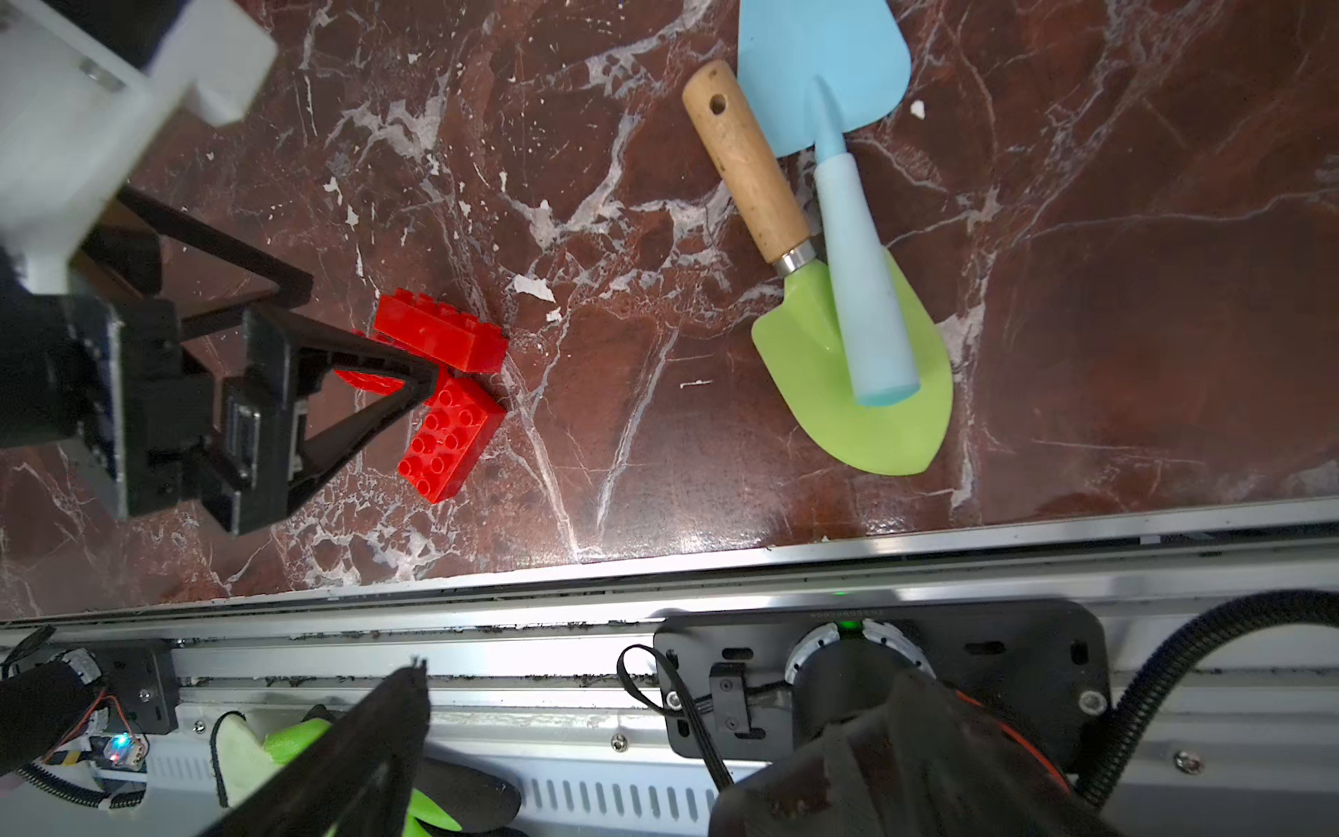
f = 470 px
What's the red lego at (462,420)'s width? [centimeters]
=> 4 centimeters
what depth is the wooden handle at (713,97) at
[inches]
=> 8 inches
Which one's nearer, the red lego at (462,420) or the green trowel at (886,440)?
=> the green trowel
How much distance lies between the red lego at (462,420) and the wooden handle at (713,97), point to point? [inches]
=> 8 inches
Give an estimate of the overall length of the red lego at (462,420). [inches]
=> 3 inches
